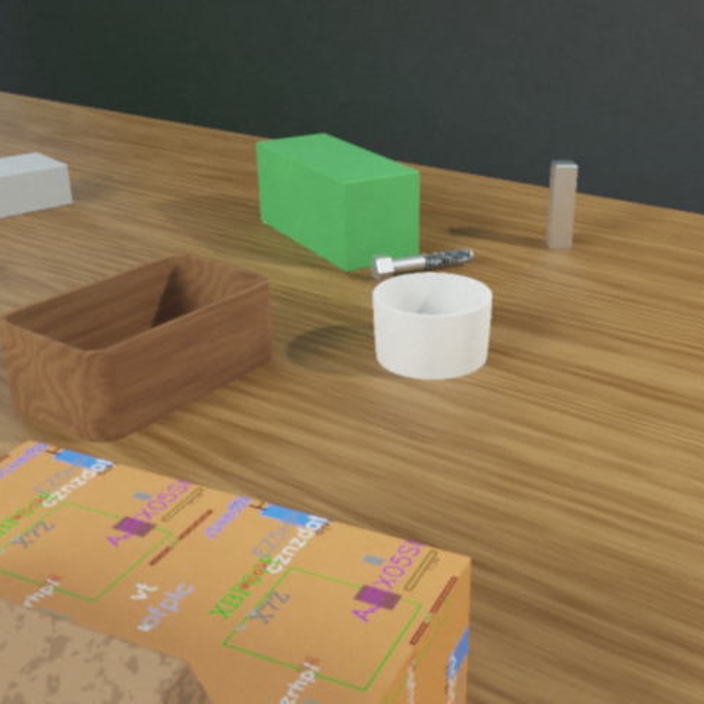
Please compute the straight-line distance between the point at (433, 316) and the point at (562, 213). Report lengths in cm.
Approximately 18.8 centimetres
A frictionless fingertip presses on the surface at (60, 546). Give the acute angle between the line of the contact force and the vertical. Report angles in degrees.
Approximately 0 degrees
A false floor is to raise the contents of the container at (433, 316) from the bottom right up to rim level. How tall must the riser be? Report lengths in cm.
Approximately 2.6 centimetres
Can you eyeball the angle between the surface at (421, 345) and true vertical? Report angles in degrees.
Approximately 2 degrees
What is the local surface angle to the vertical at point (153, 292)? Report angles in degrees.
Approximately 0 degrees
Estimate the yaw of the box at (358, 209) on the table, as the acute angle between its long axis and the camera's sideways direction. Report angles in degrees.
Approximately 60 degrees
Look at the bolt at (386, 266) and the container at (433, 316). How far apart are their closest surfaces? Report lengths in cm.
Approximately 6.7 centimetres
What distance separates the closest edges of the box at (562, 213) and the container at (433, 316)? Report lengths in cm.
Approximately 13.7 centimetres
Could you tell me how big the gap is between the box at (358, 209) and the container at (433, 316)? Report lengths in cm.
Approximately 8.8 centimetres
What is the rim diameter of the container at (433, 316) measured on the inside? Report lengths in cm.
Approximately 4.8 centimetres
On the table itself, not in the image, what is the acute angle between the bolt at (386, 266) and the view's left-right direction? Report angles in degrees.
Approximately 20 degrees
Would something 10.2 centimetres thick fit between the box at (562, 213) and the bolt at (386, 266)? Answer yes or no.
No
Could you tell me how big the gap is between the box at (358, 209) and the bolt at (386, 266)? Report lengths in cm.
Approximately 1.0 centimetres
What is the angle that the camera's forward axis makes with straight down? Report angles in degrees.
Approximately 65 degrees
